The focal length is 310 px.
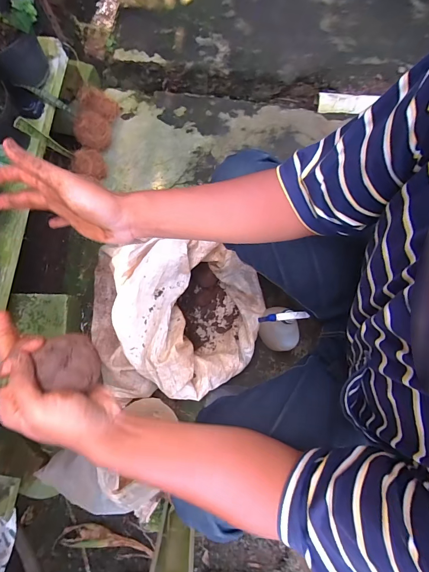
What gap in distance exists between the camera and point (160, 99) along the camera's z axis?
101.4 cm

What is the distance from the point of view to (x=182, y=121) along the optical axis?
3.276 ft

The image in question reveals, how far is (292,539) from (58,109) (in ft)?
3.37

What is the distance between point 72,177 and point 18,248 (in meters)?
0.58

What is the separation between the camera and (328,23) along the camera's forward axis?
43.98 inches

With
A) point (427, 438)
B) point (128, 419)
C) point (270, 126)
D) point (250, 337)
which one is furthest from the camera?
point (270, 126)

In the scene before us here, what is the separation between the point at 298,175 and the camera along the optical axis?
0.38 m

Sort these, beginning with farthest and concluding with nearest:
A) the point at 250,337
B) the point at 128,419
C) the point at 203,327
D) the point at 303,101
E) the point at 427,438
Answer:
1. the point at 303,101
2. the point at 203,327
3. the point at 250,337
4. the point at 128,419
5. the point at 427,438

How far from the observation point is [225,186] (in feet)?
1.25

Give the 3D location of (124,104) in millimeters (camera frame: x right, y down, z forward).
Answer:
(-288, -583, 1007)

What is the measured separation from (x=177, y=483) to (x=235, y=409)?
178 mm

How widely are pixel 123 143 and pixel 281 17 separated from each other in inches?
33.78

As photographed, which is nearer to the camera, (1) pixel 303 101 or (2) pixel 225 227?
(2) pixel 225 227

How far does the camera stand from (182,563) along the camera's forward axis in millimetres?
606

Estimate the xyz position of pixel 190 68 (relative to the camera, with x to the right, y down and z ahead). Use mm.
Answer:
(-81, -744, 1071)

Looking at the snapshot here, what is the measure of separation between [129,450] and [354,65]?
1324 millimetres

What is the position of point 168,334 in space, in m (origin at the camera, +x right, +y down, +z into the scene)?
(-0.104, 0.108, 0.699)

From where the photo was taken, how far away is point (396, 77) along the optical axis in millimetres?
1090

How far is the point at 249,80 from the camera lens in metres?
1.09

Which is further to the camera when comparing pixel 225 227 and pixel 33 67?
pixel 33 67

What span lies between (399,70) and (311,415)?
1.21m

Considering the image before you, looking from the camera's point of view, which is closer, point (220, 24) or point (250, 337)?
point (250, 337)

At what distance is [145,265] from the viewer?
0.69 metres
